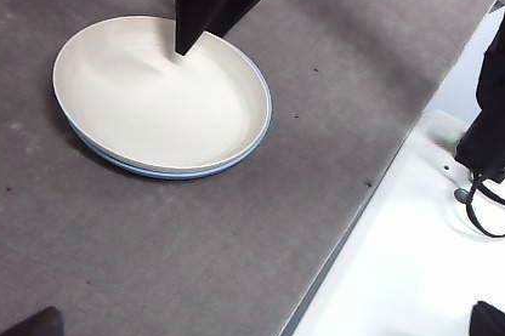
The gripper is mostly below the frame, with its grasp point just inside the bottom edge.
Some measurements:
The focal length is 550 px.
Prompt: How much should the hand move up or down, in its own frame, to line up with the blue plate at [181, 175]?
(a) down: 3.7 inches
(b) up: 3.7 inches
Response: a

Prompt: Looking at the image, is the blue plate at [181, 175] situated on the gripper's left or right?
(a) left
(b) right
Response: a

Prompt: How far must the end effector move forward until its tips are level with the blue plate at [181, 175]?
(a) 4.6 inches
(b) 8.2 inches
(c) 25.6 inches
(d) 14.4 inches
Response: d

